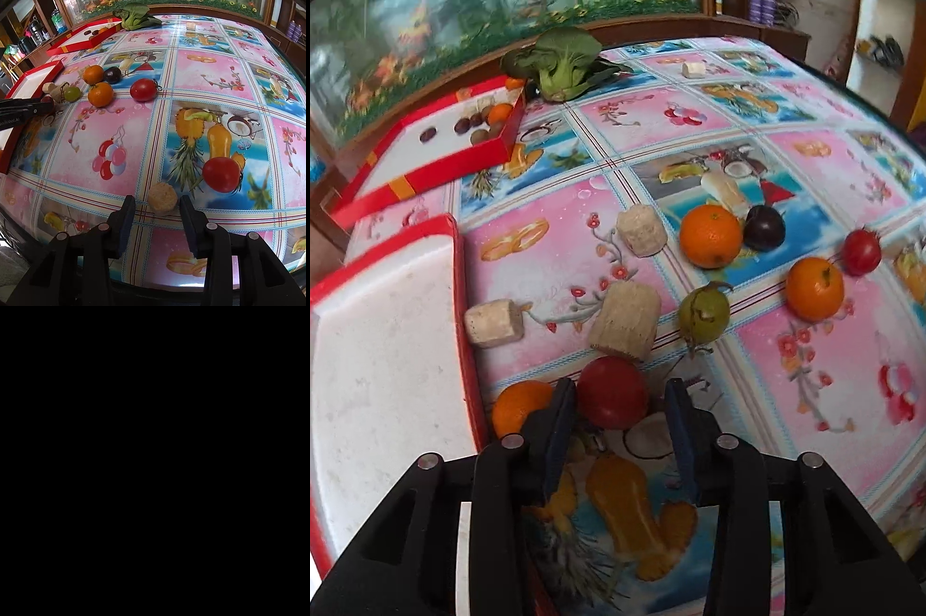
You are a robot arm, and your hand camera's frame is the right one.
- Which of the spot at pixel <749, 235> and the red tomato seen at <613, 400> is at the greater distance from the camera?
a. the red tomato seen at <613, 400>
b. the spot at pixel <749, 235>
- b
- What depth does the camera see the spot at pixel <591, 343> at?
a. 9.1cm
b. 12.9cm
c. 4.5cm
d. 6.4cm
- b
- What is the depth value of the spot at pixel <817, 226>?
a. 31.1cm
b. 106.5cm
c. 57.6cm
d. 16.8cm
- d
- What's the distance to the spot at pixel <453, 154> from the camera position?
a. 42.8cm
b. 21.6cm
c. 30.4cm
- b
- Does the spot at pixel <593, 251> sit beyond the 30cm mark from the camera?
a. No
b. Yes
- a
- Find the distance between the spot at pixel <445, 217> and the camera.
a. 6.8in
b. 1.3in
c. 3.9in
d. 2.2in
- a
